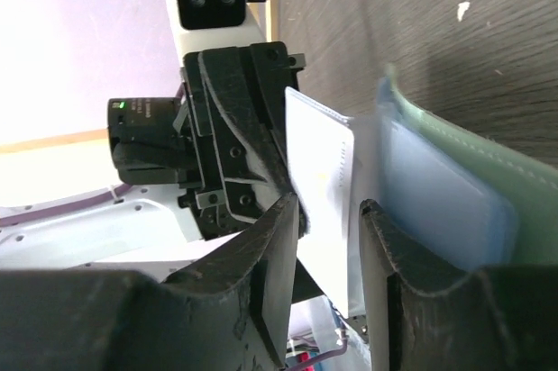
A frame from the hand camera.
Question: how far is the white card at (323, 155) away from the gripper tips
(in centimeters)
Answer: 2.0 cm

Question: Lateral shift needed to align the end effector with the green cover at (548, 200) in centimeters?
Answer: 5.1 cm right

